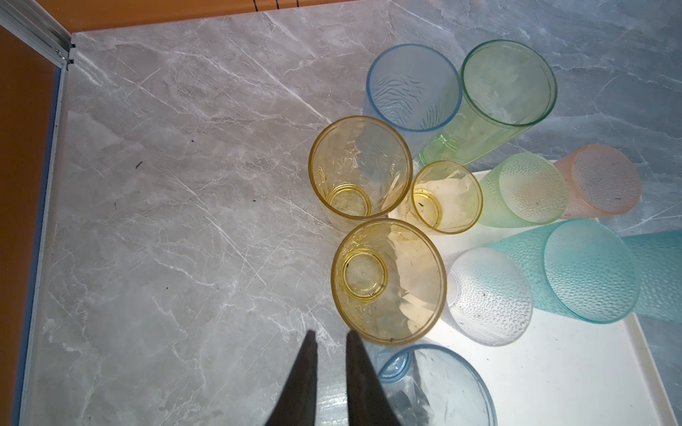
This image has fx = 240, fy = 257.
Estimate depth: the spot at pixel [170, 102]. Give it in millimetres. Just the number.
361
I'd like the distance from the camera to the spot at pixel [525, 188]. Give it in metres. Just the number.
0.247
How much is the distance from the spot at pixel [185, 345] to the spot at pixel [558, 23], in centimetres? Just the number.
71.8
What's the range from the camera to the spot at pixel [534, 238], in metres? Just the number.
0.212
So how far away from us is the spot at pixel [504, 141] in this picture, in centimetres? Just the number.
22.7
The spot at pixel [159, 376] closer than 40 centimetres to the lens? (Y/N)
Y
